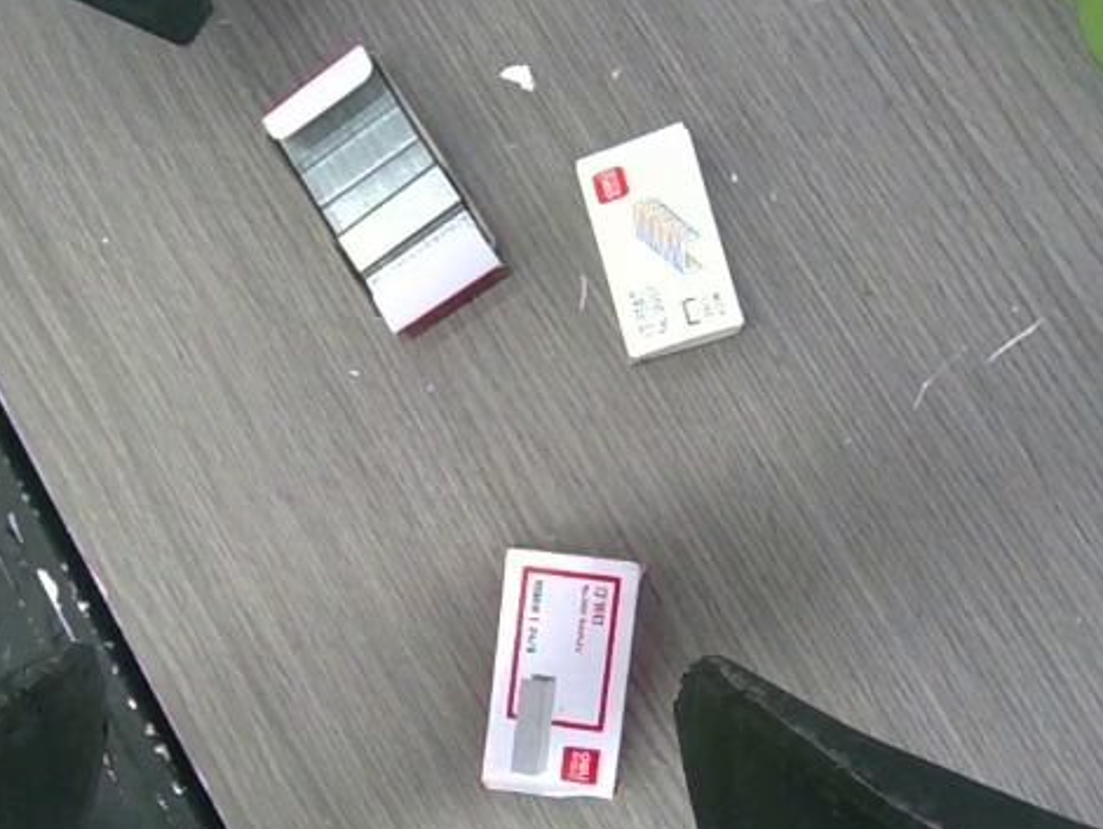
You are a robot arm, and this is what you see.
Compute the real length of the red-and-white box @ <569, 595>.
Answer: 0.065 meters
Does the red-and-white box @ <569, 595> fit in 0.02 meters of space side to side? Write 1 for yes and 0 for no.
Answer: 0
